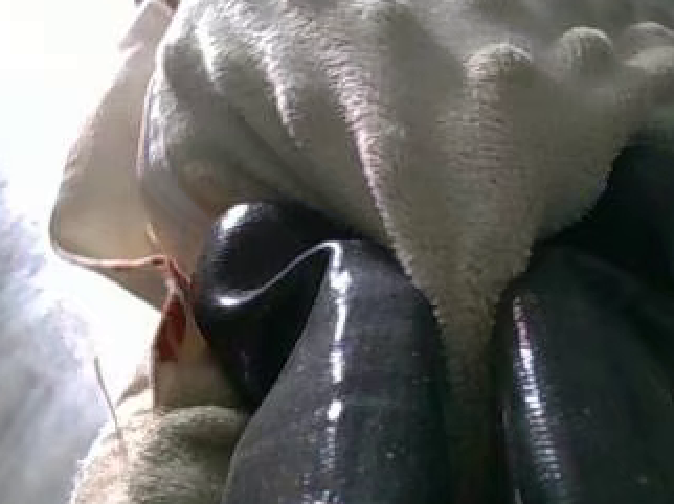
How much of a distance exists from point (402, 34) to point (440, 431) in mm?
55

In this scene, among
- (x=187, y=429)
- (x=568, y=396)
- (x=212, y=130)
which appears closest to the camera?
(x=568, y=396)

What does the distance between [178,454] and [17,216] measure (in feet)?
3.850

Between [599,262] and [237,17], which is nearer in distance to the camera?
[599,262]

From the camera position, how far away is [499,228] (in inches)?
3.13

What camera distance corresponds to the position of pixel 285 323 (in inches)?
3.39

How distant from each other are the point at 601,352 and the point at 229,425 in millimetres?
41

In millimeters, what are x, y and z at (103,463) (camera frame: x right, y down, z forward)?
(-25, 23, 94)

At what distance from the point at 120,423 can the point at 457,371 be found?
44 mm

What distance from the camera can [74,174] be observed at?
16.2cm

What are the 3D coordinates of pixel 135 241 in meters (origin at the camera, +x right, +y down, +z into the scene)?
(-0.034, -0.002, 0.147)

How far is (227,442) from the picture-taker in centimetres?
9.0

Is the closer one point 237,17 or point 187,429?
point 187,429

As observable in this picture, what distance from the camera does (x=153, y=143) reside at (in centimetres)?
12.3

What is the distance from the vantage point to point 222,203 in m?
0.111

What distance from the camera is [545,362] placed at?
0.219 feet

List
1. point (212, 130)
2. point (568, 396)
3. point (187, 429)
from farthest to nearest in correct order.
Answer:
point (212, 130)
point (187, 429)
point (568, 396)

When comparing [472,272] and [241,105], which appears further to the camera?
[241,105]

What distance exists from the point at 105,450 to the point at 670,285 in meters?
0.063

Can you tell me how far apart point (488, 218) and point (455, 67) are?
2.7cm

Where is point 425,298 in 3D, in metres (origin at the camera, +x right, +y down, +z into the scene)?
(0.008, 0.004, 0.077)

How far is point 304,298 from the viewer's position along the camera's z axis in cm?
8.5

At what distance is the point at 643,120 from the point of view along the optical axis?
0.327 ft
